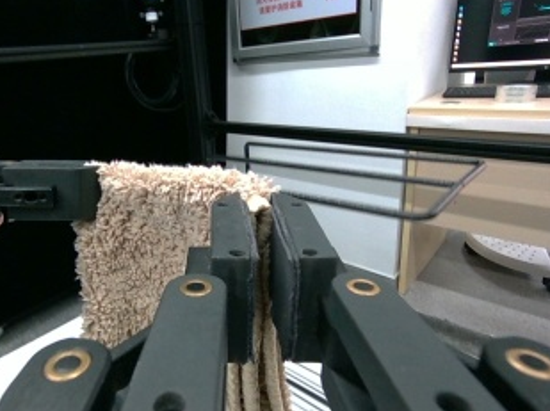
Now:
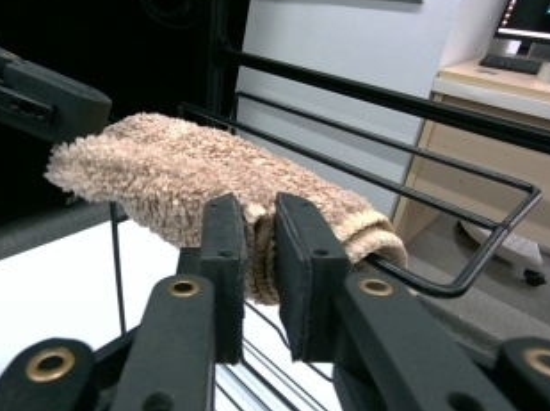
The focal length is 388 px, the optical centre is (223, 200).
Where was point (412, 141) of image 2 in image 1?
[400, 173]
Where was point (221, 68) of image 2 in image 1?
[212, 139]
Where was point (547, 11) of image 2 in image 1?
[488, 45]
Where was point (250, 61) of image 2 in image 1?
[236, 128]
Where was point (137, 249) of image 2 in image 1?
hidden
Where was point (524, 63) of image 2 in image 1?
[481, 89]
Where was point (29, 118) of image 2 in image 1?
moved
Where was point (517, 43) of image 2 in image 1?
[471, 74]
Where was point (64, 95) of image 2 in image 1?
moved
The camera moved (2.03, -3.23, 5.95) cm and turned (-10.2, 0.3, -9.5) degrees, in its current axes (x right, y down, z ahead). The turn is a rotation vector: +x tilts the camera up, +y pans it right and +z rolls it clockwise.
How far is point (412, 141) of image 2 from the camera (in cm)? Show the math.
Match in image 1: (400, 173)
Lens distortion: small
Corrected for the turn = (400, 173) rotated by (10.2, -0.3, 9.5) degrees = (409, 133)
Disparity in y = 133 - 141 = -8 px, too small to triangulate
Depth ≈ 127.3 cm
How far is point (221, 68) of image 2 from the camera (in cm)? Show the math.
Match in image 1: (212, 139)
Lens distortion: small
Corrected for the turn = (212, 139) rotated by (10.2, -0.3, 9.5) degrees = (226, 64)
Disparity in x = 226 - 221 = 5 px, too small to triangulate
Depth ≈ 142.3 cm
